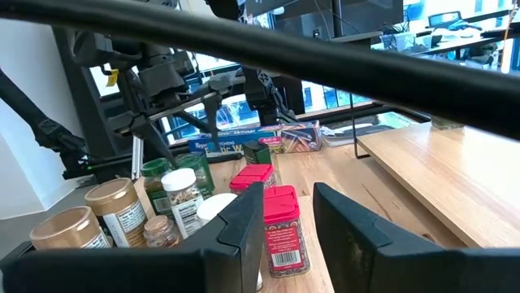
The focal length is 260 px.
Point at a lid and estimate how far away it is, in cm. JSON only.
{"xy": [179, 179], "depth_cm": 34.3}
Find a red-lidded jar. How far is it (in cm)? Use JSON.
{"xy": [286, 249], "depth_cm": 28.2}
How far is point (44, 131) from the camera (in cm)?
73.7
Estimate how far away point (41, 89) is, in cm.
217.9
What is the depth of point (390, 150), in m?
0.440
